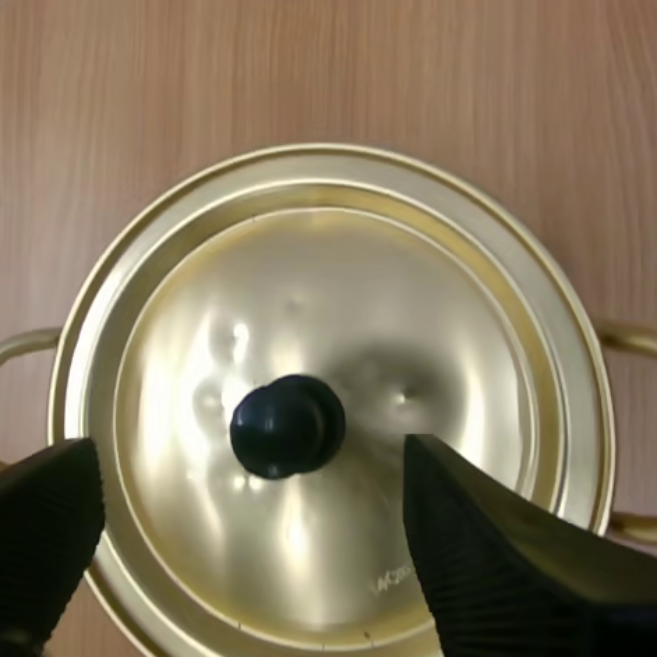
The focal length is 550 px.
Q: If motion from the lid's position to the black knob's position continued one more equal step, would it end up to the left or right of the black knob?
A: left
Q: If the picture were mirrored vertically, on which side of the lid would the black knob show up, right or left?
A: left
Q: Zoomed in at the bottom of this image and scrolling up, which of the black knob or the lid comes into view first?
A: the black knob
